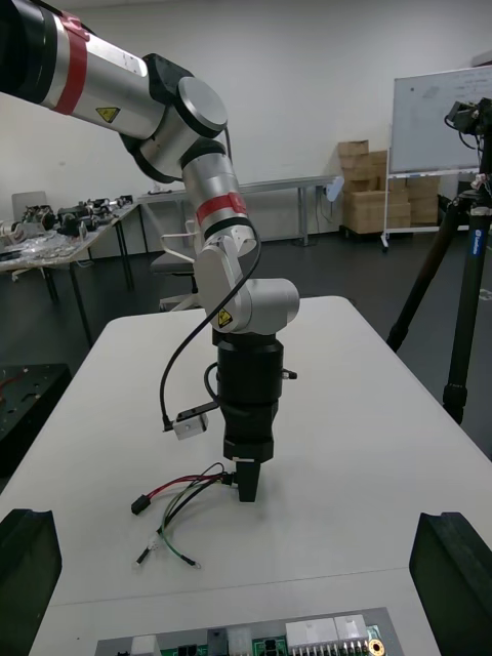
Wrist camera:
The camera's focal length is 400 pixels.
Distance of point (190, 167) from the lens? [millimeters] 504 mm
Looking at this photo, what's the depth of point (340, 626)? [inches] 9.7 in
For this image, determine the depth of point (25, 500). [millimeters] 583 mm
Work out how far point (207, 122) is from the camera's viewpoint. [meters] 0.475 m
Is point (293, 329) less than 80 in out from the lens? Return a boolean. true
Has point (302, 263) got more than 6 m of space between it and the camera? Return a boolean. false
